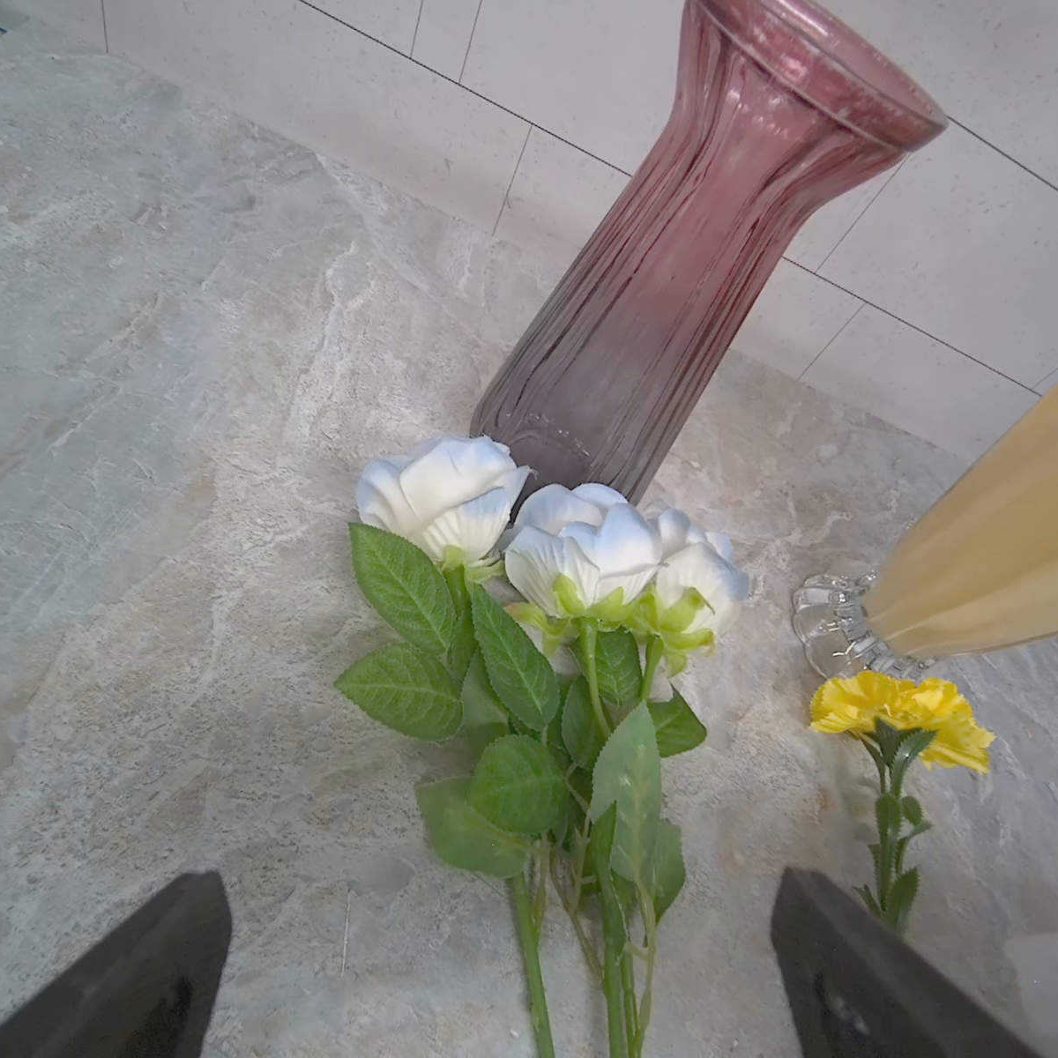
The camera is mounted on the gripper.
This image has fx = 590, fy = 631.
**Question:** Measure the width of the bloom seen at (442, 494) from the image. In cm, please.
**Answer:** About 5.8 cm across.

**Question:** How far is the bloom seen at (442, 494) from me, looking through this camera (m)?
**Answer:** That's 0.245 m.

